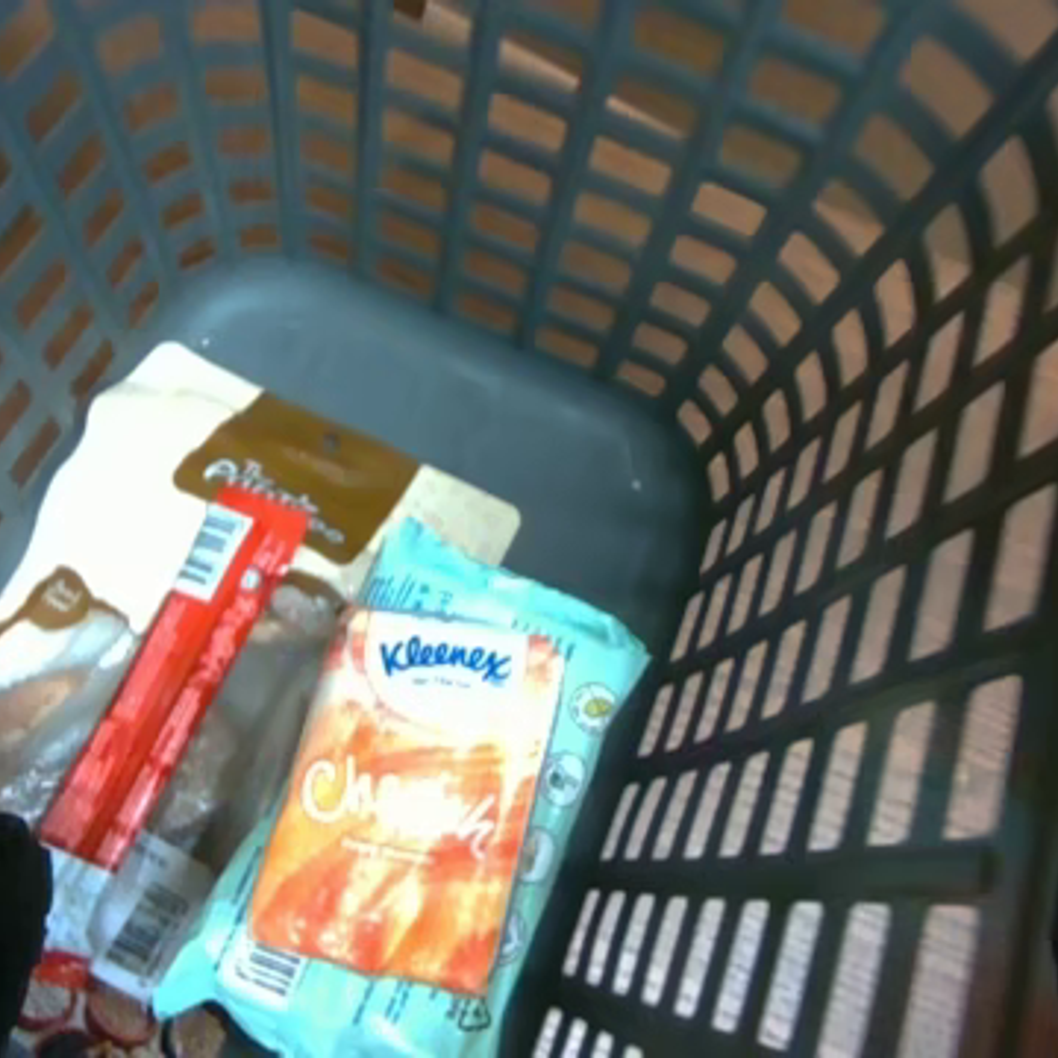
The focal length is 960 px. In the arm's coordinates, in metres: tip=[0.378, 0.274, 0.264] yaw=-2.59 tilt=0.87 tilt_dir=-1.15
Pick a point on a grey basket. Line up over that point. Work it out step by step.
Grey basket: at (886, 677)
Spot straight below the gripper: (446, 902)
Error right in the image ≈ 0.082 m
Error up in the image ≈ 0.042 m
Image right, in the arm's axes = (cos(yaw), sin(yaw)) = (cos(-2.59), sin(-2.59)) = (-0.852, -0.524)
Image up, in the arm's axes = (-sin(yaw), cos(yaw)) = (0.524, -0.852)
Move = error right · image right + error up · image up = 0.082 · (-0.852, -0.524) + 0.042 · (0.524, -0.852) = (-0.048, -0.079) m
Target = tip + move = (0.378, 0.274) + (-0.048, -0.079) = (0.330, 0.195) m
Distance to move = √((-0.048)² + (-0.079)²) = 0.092 m
Lined up already (within 0.02 m)? 0.092 ≥ 0.02, so no
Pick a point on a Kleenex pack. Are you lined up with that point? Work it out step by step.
Kleenex pack: at (433, 809)
Spot straight below the gripper: (446, 902)
Error right in the image ≈ -0.004 m
Error up in the image ≈ 0.019 m
Image right, in the arm's axes = (cos(yaw), sin(yaw)) = (cos(-2.59), sin(-2.59)) = (-0.852, -0.524)
Image up, in the arm's axes = (-sin(yaw), cos(yaw)) = (0.524, -0.852)
Move = error right · image right + error up · image up = -0.004 · (-0.852, -0.524) + 0.019 · (0.524, -0.852) = (0.013, -0.014) m
Target = tip + move = (0.378, 0.274) + (0.013, -0.014) = (0.391, 0.260) m
Distance to move = √(0.013² + (-0.014)²) = 0.019 m
Lined up (within 0.02 m)? 0.019 < 0.02, so yes
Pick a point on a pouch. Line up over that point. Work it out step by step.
Pouch: at (286, 468)
Spot straight below the gripper: (446, 902)
Error right in the image ≈ -0.057 m
Error up in the image ≈ 0.150 m
Image right, in the arm's axes = (cos(yaw), sin(yaw)) = (cos(-2.59), sin(-2.59)) = (-0.852, -0.524)
Image up, in the arm's axes = (-sin(yaw), cos(yaw)) = (0.524, -0.852)
Move = error right · image right + error up · image up = -0.057 · (-0.852, -0.524) + 0.150 · (0.524, -0.852) = (0.127, -0.098) m
Target = tip + move = (0.378, 0.274) + (0.127, -0.098) = (0.505, 0.176) m
Distance to move = √(0.127² + (-0.098)²) = 0.160 m
Lined up already (within 0.02 m)? 0.160 ≥ 0.02, so no
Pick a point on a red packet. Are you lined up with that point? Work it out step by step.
Red packet: at (177, 692)
Spot straight below the gripper: (446, 902)
Error right in the image ≈ -0.079 m
Error up in the image ≈ 0.063 m
Image right, in the arm's axes = (cos(yaw), sin(yaw)) = (cos(-2.59), sin(-2.59)) = (-0.852, -0.524)
Image up, in the arm's axes = (-sin(yaw), cos(yaw)) = (0.524, -0.852)
Move = error right · image right + error up · image up = -0.079 · (-0.852, -0.524) + 0.063 · (0.524, -0.852) = (0.100, -0.012) m
Target = tip + move = (0.378, 0.274) + (0.100, -0.012) = (0.478, 0.262) m
Distance to move = √(0.100² + (-0.012)²) = 0.101 m
Lined up (within 0.02 m)? 0.101 ≥ 0.02, so no
